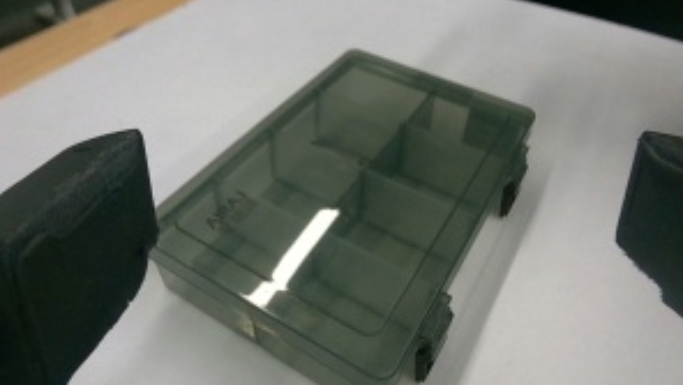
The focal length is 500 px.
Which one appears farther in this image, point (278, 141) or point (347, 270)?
point (278, 141)

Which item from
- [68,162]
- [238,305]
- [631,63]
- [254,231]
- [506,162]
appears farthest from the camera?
[631,63]

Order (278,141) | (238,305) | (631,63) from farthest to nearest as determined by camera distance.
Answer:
(631,63)
(278,141)
(238,305)

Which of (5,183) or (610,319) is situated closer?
(610,319)

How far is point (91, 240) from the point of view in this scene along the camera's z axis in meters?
0.072

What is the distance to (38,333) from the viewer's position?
0.205ft

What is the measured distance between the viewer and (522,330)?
25.0 centimetres

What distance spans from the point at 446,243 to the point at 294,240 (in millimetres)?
70

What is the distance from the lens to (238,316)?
0.234 meters

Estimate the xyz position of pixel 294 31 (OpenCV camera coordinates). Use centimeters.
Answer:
(-4.3, -14.9, 45.5)

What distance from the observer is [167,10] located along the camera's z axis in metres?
0.511

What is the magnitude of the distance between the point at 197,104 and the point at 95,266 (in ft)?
1.044

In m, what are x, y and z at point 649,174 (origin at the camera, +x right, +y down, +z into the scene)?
(0.050, -0.003, 0.081)

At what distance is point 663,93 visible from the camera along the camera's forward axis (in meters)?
0.398

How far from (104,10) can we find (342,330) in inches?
18.35

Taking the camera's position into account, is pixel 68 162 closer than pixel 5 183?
Yes

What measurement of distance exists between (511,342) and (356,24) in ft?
1.077

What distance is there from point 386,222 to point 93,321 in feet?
0.708

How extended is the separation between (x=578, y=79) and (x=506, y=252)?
0.208m

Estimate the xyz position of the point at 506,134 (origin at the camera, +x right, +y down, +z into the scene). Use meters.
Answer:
(0.096, -0.034, 0.287)

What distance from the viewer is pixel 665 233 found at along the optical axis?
0.078m

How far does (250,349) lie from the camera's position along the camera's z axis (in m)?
0.242

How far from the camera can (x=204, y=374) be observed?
0.233 meters
